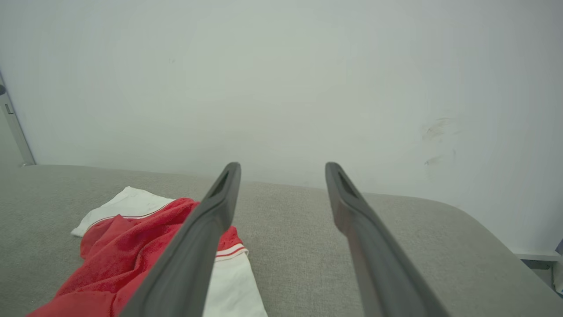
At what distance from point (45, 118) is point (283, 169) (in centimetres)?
85.0

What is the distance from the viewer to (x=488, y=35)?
0.476m

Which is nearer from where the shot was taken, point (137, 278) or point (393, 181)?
point (137, 278)

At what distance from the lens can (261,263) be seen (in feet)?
0.877

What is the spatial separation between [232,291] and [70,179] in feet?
1.617

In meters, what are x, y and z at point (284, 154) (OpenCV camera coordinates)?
(0.014, -0.007, 0.642)

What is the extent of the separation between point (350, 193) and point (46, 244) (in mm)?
402

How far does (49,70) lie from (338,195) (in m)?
0.988

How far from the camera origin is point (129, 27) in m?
0.572

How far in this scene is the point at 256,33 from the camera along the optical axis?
0.539 meters

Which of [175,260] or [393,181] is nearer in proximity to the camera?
[175,260]

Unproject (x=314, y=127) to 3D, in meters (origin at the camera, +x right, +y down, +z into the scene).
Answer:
(0.095, -0.082, 0.603)

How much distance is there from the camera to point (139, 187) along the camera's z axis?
0.427 meters

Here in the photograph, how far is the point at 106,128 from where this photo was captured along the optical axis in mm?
692

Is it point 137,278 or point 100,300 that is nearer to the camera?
point 100,300

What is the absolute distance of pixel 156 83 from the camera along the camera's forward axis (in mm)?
617

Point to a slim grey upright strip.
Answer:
(13,127)

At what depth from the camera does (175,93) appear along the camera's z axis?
2.037 ft
